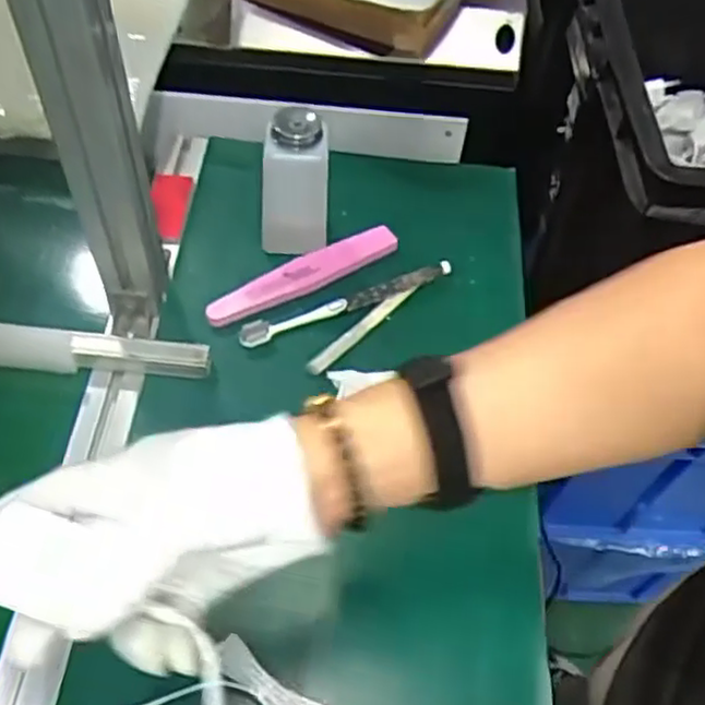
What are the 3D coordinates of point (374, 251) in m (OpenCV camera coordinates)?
(0.019, -0.086, 0.638)

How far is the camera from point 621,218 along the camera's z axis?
0.772 metres

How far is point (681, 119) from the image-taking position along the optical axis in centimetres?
82.2

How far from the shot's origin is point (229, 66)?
758 mm

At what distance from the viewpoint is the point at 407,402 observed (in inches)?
12.70

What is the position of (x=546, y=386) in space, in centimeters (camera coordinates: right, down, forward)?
(8.4, 1.5, 32.7)

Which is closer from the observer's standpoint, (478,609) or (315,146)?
(478,609)

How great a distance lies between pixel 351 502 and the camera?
319mm

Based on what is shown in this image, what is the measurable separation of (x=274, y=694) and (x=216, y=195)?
0.442 metres

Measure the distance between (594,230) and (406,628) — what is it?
18.59 inches

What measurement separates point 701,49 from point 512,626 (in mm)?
636

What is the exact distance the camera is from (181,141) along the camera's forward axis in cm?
72.3

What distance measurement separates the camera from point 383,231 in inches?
25.43

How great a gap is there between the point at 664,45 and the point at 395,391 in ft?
2.117

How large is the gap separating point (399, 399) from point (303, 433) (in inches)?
1.71

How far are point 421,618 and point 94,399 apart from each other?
28.6 cm

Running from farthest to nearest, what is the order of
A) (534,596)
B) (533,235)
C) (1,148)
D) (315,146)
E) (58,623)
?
(533,235)
(1,148)
(315,146)
(534,596)
(58,623)

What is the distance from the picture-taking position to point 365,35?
2.269 ft

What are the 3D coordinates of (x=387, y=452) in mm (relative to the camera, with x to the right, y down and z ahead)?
(15, 42, 317)

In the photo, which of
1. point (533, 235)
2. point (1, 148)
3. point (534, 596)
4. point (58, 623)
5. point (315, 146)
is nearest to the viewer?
point (58, 623)

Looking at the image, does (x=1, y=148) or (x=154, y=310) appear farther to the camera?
(x=1, y=148)

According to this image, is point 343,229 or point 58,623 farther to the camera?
point 343,229

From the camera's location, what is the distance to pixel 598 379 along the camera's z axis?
325 millimetres
